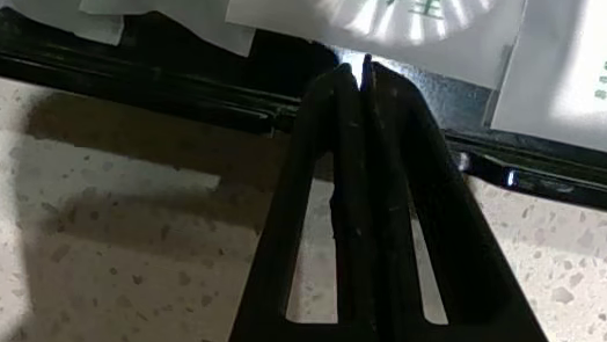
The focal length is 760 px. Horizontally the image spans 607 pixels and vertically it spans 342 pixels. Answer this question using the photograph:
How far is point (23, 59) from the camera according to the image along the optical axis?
142mm

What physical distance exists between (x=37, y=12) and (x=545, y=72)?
113 mm

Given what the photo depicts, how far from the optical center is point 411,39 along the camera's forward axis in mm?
168

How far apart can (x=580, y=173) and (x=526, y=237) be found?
46 mm

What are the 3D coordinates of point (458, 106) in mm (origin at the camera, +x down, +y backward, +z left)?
(-15, -174, -36)

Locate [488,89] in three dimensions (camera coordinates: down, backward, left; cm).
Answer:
(-1.9, -17.3, -4.3)

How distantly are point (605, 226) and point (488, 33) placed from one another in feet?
0.220

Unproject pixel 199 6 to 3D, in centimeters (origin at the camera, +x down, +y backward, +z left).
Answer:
(-3.5, -15.6, 2.2)

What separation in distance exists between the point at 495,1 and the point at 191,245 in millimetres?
97

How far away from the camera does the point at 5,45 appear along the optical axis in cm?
14.4

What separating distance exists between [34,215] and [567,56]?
0.137 meters

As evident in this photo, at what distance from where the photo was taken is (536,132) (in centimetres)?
17.3

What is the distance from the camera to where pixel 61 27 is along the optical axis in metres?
0.157

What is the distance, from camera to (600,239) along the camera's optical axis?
20.2 cm

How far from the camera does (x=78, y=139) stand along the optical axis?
7.55 inches

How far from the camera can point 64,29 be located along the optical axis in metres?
0.157

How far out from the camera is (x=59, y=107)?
0.191 meters

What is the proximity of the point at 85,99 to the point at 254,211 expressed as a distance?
5.2 centimetres
